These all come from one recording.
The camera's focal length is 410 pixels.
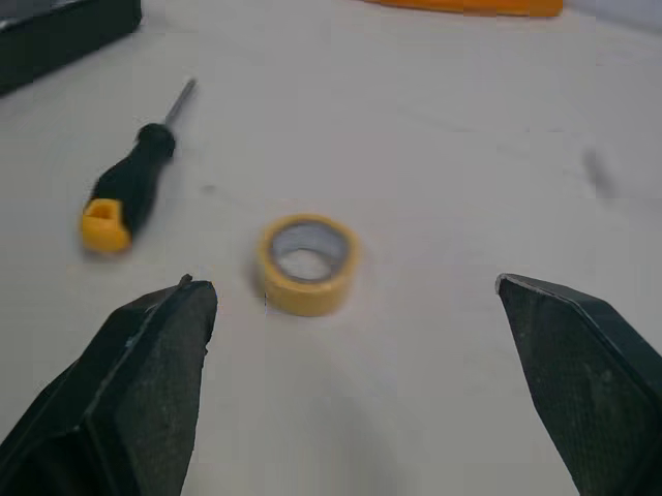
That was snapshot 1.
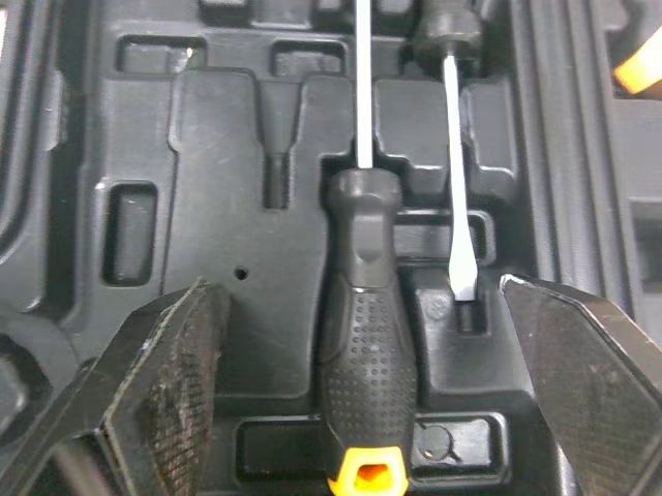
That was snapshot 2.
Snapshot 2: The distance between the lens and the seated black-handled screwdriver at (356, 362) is 3.8in.
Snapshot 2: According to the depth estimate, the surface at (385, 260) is 4.1in from the camera.
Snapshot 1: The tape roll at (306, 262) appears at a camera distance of 7.6in.
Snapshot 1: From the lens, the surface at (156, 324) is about 2.7in away.
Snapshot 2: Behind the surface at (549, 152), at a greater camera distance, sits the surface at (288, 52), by 0.8in.
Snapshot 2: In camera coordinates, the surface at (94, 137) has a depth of 4.7in.
